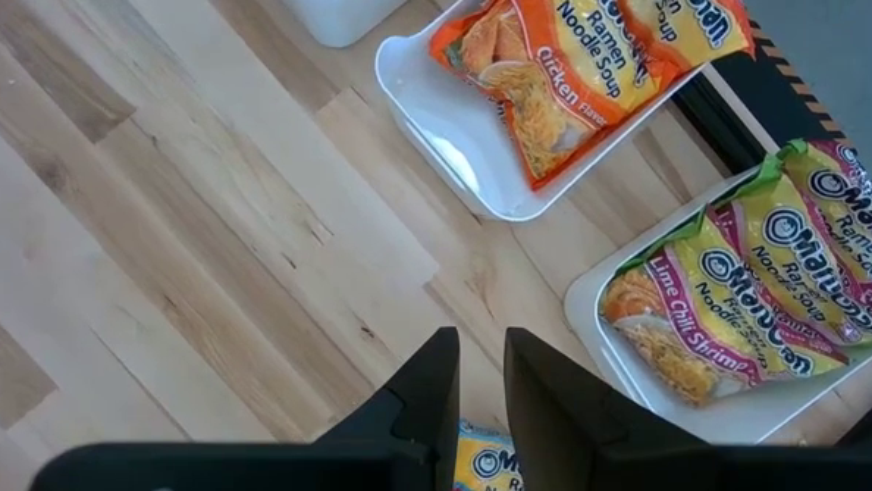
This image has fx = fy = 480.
Query: If you faced the camera, which of your ears, right or left, would be nearer to the white tray at [742, 419]?
Result: left
Query: If you cut the picture in two and binned the half without the orange chicken ramen packet at [692, 31], which half, right or left, did you bin?
Result: left
